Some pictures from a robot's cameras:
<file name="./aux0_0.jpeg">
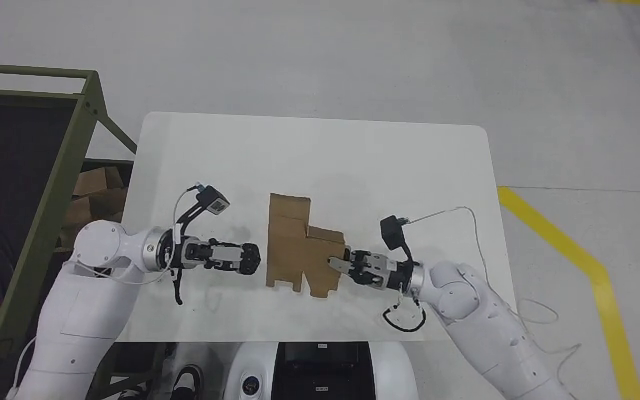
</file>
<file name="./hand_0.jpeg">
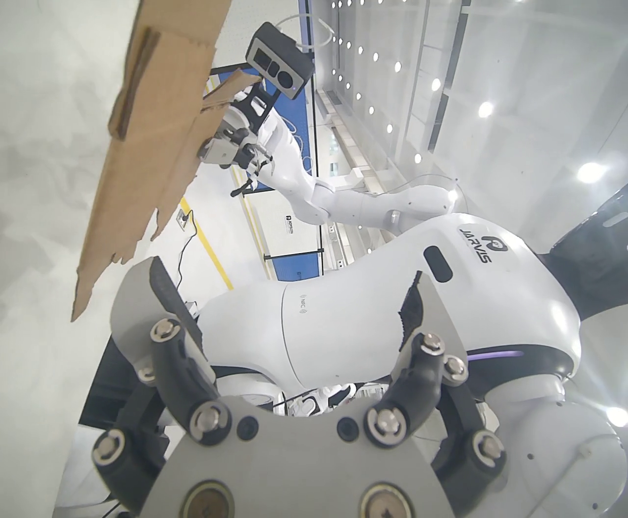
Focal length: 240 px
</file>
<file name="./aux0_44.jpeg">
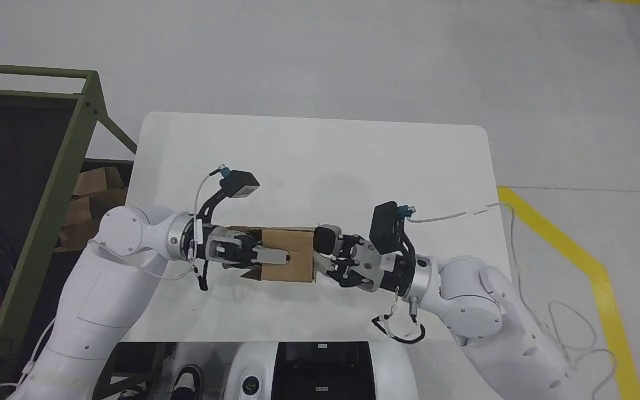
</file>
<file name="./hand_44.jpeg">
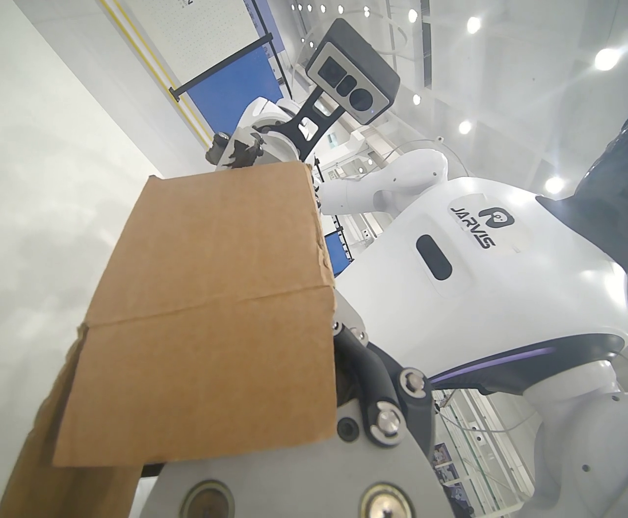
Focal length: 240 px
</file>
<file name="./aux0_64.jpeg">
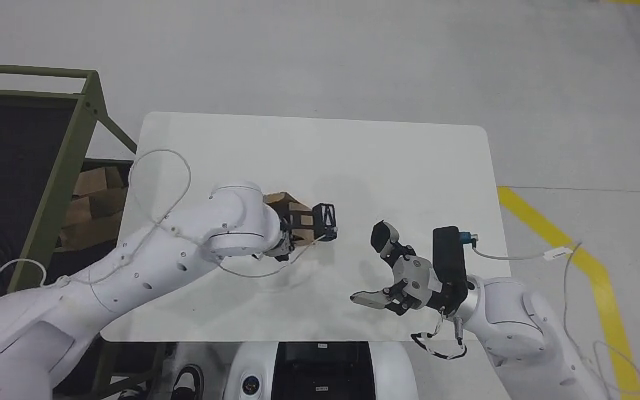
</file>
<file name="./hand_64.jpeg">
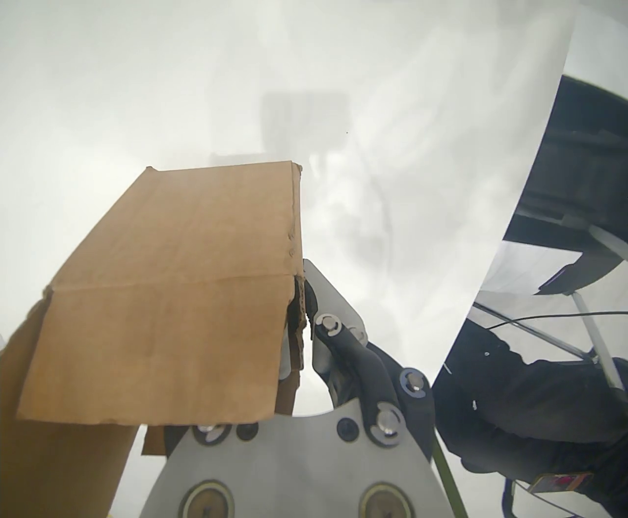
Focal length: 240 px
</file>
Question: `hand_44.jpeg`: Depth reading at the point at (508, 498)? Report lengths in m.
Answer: Approx. 3.95 metres.

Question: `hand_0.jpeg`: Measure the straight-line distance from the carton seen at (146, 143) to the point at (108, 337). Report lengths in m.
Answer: Approx. 0.28 metres.

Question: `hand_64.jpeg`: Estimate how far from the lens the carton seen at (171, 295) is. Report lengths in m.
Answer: Approx. 0.07 metres.

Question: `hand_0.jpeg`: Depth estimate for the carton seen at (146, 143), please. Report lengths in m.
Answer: Approx. 0.10 metres.

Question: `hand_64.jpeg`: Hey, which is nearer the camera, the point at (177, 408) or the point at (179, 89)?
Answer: The point at (177, 408).

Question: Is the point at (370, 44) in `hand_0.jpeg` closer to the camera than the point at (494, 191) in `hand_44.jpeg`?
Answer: No.

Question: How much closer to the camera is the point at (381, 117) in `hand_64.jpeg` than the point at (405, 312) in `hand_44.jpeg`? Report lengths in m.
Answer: 0.11 metres.

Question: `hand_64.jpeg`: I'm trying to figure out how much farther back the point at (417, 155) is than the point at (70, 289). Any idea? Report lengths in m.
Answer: Approx. 0.13 metres.

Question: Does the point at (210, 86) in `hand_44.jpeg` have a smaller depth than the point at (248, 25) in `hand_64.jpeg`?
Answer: No.

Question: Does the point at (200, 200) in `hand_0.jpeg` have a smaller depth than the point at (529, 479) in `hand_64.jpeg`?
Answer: No.

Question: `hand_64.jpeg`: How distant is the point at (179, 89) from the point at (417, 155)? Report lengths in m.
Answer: Approx. 0.20 metres.

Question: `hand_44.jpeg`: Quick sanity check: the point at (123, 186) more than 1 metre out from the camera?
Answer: No.

